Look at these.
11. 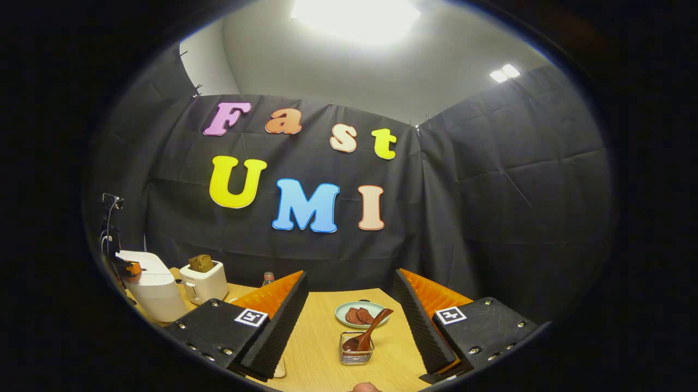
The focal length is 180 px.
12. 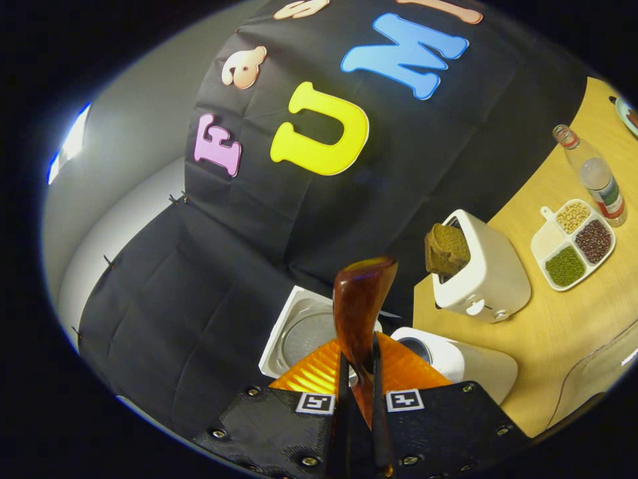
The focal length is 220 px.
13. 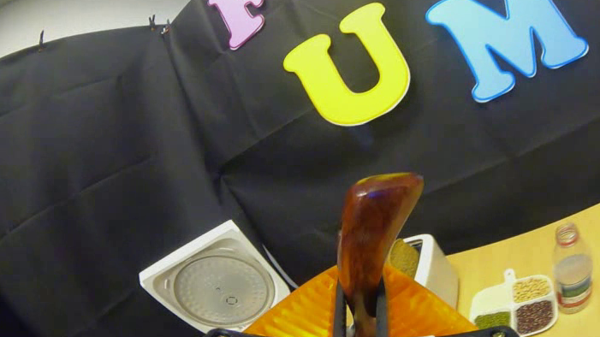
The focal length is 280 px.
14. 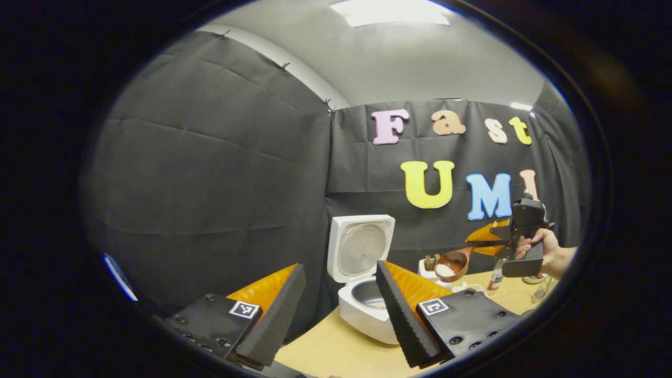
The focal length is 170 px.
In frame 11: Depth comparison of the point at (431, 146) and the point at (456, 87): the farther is the point at (456, 87).
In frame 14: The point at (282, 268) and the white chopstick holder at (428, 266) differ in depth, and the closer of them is the white chopstick holder at (428, 266).
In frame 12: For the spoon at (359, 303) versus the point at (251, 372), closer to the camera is the spoon at (359, 303).
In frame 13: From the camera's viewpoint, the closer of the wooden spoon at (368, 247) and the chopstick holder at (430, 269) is the wooden spoon.
